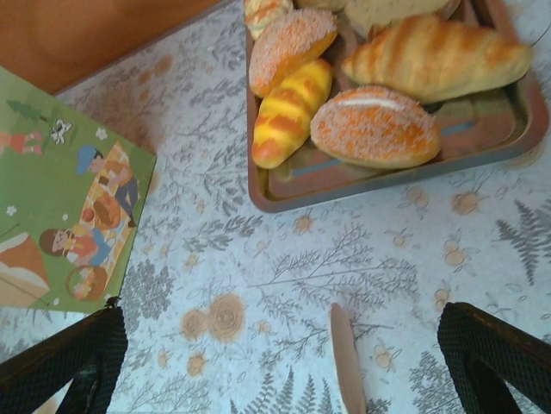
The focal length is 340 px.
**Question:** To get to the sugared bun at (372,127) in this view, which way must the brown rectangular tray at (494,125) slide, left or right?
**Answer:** left

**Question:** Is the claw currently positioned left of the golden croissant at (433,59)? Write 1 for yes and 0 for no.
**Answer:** 1

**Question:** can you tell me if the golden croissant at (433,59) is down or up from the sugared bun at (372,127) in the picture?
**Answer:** up

